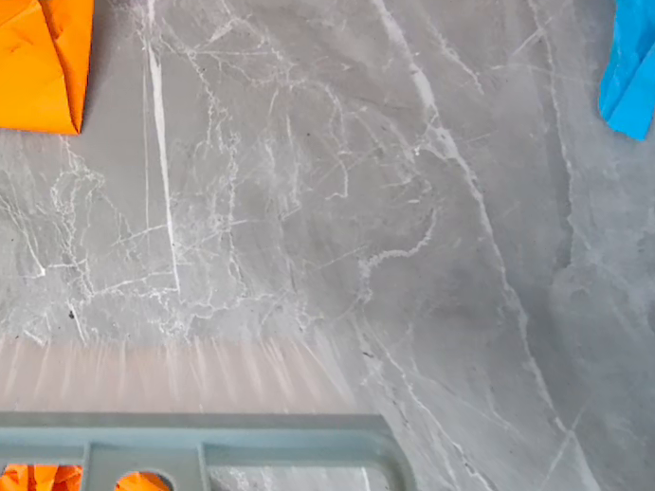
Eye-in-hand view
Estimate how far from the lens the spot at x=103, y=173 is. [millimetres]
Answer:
311 millimetres
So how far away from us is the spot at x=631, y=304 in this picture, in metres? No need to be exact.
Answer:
0.29 metres
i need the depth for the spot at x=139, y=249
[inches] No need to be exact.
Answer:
12 inches
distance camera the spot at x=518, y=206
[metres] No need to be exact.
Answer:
0.30 metres
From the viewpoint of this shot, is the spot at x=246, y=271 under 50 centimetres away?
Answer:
yep
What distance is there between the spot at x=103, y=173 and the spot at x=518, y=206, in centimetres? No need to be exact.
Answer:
19 centimetres
